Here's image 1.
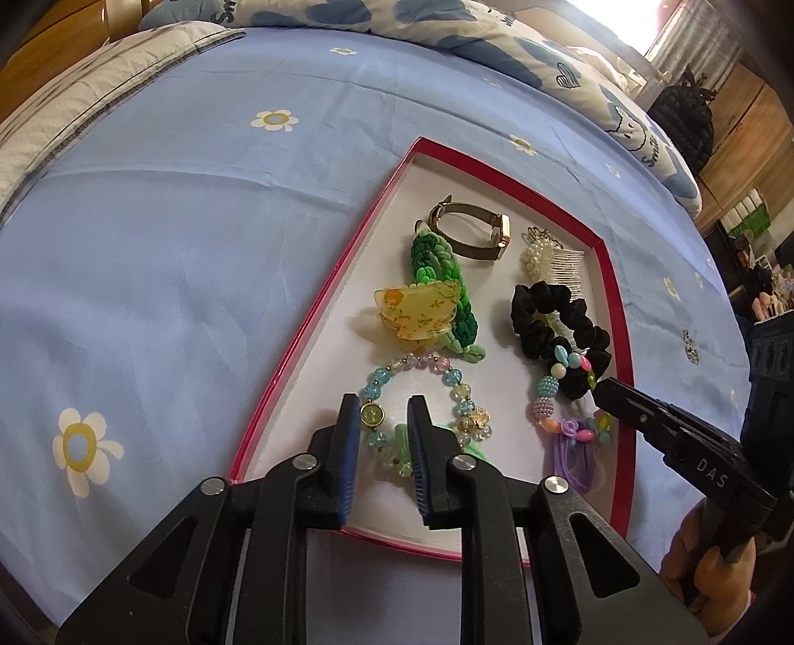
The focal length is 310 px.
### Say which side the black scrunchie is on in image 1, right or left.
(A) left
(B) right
B

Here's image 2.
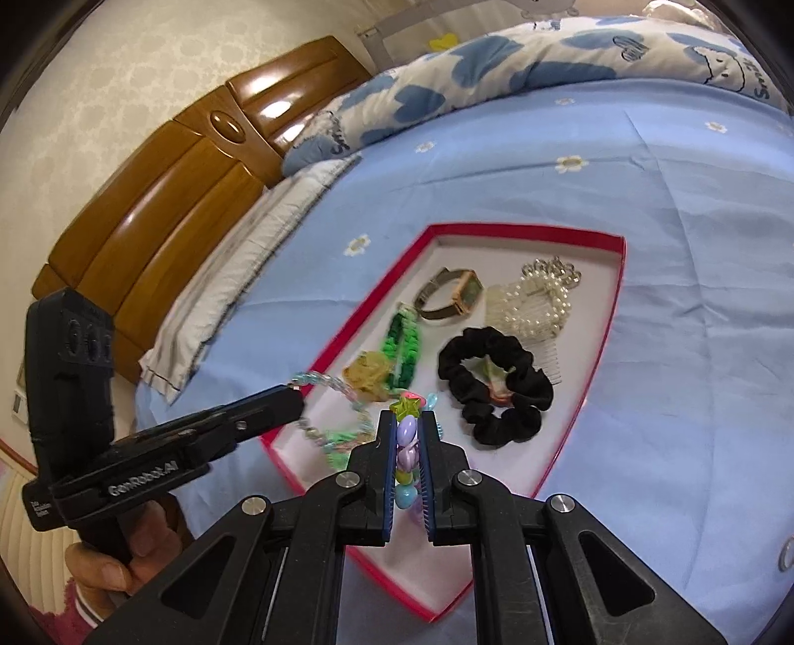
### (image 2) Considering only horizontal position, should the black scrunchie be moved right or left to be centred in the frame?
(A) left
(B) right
A

